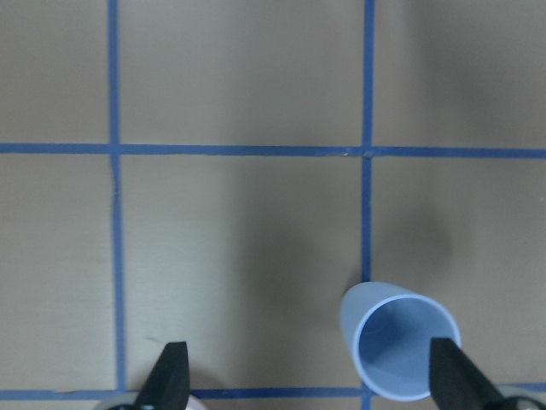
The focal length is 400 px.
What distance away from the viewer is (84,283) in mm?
415

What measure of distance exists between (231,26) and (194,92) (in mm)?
78

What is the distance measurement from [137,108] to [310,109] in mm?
180

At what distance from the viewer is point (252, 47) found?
0.407 metres

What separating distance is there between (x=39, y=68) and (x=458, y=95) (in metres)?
0.436

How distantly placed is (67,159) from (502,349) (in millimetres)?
502

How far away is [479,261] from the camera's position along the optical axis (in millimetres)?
420

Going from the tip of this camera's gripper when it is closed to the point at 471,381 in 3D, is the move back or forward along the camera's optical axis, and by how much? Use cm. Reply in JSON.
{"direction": "back", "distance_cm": 4.5}

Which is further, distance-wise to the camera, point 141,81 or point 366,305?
point 141,81

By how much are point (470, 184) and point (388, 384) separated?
0.225m

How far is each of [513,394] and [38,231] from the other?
53.3 centimetres

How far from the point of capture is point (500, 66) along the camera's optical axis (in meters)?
0.413

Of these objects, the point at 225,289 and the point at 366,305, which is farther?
the point at 225,289

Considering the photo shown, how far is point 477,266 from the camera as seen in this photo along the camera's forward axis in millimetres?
420

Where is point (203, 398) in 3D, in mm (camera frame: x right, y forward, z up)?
(-75, 413, -200)

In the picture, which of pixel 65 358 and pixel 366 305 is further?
pixel 65 358

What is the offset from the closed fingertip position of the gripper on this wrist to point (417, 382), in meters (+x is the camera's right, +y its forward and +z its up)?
(0.104, 0.162, -0.086)

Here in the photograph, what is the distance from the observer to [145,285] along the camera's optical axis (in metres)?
0.416

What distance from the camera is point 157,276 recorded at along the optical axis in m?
0.415

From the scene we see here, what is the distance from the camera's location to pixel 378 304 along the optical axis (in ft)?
1.029

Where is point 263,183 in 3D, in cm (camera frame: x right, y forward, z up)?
(-1.3, 41.5, 2.5)

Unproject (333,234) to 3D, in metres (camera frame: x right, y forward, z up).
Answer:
(0.061, 0.417, -0.029)

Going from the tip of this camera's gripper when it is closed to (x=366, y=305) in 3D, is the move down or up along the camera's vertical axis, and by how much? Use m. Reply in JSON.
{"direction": "down", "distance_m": 0.025}

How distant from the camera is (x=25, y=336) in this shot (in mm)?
416

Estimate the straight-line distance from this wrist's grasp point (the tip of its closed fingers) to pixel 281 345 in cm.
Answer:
27.3
